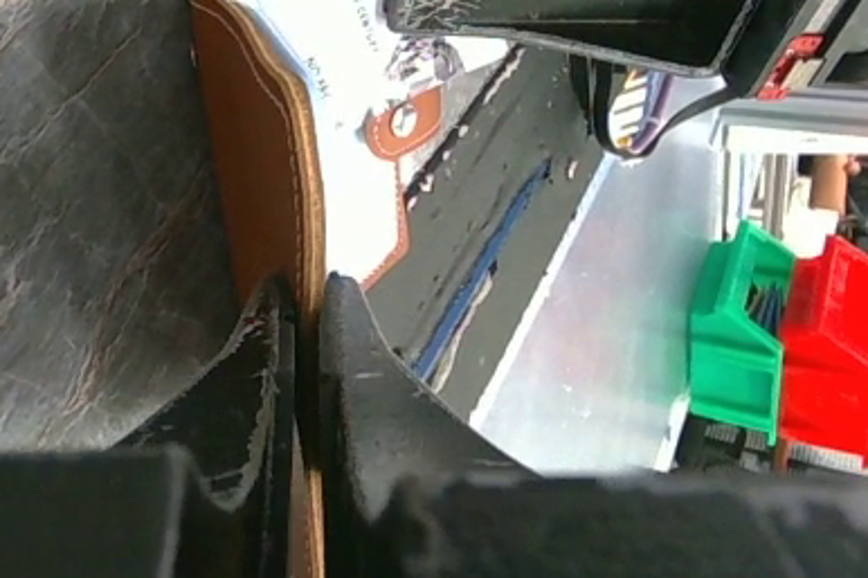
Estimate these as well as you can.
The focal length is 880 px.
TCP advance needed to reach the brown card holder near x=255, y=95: 3.2 centimeters.
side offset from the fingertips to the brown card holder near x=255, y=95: Left 1.0 centimeters.
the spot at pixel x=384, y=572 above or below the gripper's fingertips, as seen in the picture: Below.
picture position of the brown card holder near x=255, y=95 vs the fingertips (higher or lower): Higher.
